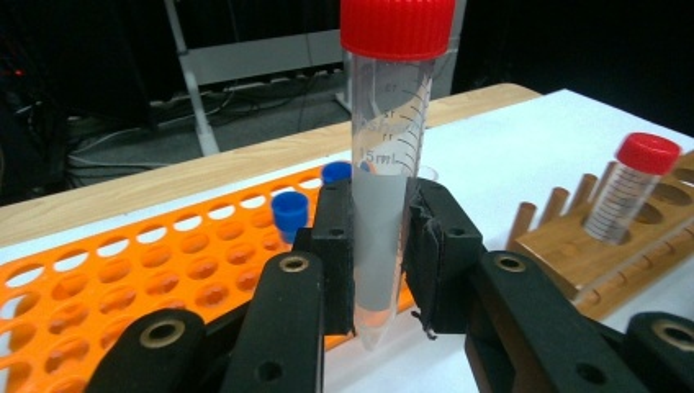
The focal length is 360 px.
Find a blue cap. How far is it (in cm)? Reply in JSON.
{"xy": [290, 202], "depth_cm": 15.4}
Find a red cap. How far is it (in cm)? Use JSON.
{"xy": [396, 30], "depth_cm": 5.3}
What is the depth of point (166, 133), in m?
1.72
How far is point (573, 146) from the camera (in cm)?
40.6
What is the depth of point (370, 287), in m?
0.09
